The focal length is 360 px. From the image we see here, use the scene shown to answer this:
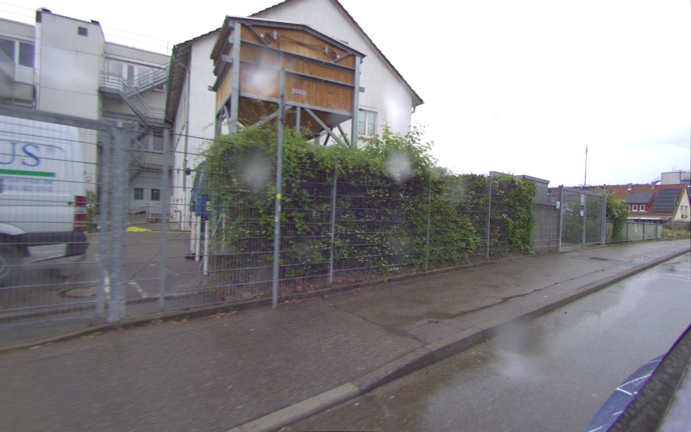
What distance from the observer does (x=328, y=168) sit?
18.5 ft

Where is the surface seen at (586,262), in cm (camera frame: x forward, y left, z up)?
(974, -671, -133)

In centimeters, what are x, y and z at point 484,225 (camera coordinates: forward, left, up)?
(885, -355, -34)

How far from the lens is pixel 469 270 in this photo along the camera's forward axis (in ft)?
25.4

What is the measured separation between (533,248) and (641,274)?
251 centimetres

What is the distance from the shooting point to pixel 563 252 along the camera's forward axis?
12.0 m

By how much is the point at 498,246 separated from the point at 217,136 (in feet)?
25.0

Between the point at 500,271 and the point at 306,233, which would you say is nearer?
the point at 306,233

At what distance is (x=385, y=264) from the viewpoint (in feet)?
21.7

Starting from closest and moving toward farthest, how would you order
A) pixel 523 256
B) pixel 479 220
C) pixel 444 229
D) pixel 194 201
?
1. pixel 194 201
2. pixel 444 229
3. pixel 479 220
4. pixel 523 256

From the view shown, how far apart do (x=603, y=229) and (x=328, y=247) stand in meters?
15.4

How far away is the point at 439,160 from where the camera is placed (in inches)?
299

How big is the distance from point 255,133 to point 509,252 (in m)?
7.72

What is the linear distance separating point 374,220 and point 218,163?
350 centimetres

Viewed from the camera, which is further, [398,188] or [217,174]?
[398,188]

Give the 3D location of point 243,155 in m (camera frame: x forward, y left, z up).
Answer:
(5.00, 1.36, 0.76)

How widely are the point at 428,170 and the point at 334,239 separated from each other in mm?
2506

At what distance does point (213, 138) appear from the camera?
445cm

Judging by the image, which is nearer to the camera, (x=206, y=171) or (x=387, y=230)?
(x=206, y=171)

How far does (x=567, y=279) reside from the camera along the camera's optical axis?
7411 mm

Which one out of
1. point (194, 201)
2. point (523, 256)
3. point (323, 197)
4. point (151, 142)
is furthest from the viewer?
point (151, 142)

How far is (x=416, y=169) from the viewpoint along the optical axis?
6526 mm

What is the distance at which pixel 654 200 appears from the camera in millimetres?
65591
